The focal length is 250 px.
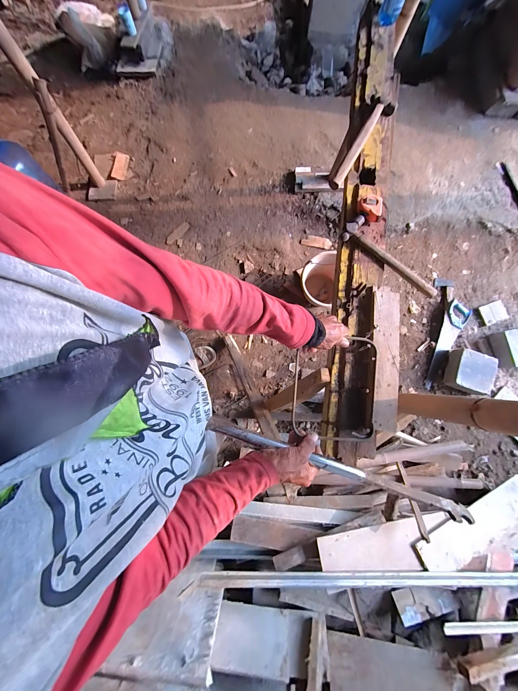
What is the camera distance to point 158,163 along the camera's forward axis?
1990 millimetres

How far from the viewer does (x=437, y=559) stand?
1.084 m

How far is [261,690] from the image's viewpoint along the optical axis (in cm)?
97.1

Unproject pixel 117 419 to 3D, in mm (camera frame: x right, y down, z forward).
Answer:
(-129, 67, 224)

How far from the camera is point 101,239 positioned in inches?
9.11

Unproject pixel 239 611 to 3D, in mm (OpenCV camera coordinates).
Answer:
(-84, 1132, 1050)

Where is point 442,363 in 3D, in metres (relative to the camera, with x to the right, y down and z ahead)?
(1.112, 0.109, 1.491)

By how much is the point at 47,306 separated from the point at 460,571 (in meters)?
1.691

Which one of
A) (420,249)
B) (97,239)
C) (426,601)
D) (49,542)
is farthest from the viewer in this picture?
(420,249)

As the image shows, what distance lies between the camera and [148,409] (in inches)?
12.46

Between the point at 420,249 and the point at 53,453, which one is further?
the point at 420,249

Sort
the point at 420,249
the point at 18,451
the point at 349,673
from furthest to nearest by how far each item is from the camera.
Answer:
the point at 420,249, the point at 349,673, the point at 18,451

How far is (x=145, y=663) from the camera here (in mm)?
854

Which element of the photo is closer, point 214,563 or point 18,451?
point 18,451

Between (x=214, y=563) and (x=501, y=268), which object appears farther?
(x=501, y=268)

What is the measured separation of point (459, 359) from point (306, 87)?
7.994 feet

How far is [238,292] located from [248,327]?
70 mm

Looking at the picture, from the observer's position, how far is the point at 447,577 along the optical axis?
1044 millimetres

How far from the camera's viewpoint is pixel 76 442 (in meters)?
0.099

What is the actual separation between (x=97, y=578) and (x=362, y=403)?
518mm

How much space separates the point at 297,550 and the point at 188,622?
1.622ft

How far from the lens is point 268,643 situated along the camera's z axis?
0.964 meters

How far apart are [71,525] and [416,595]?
5.442 feet
